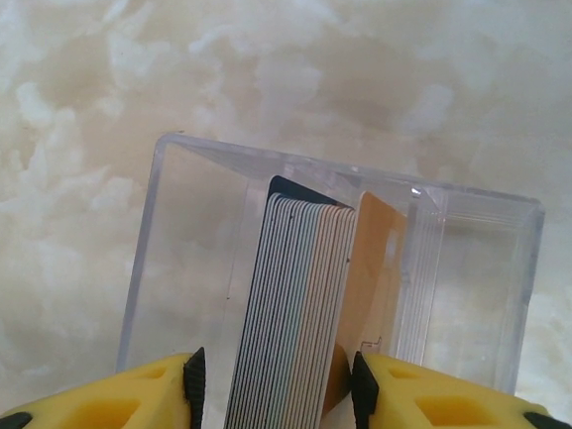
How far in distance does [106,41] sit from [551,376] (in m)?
0.227

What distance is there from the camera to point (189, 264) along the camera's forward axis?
161 mm

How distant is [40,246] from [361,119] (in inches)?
5.95

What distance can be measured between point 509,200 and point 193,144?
126 millimetres

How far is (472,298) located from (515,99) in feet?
0.252

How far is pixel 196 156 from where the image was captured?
0.165 metres

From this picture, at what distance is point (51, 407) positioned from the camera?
0.063m

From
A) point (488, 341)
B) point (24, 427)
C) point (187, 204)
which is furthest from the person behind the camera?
point (187, 204)

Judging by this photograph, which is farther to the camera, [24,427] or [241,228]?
[241,228]

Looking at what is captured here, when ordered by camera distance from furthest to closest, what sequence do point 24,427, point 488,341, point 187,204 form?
1. point 187,204
2. point 488,341
3. point 24,427

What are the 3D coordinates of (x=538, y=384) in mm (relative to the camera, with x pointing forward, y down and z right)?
(139, 61, 90)

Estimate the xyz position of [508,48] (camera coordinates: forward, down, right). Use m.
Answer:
(0.151, -0.063, 0.085)

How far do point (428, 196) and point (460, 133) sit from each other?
0.027 metres

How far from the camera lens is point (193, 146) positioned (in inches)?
6.52

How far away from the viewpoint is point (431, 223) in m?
0.149

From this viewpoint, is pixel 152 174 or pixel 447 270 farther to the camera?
pixel 152 174

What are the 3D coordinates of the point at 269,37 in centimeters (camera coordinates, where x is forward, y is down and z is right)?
(16.5, -7.5, -0.7)

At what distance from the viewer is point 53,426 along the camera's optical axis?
5.8 centimetres

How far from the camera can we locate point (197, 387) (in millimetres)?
87

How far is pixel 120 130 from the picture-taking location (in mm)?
171

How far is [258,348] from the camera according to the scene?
0.086 meters

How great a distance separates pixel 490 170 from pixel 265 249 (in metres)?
0.103
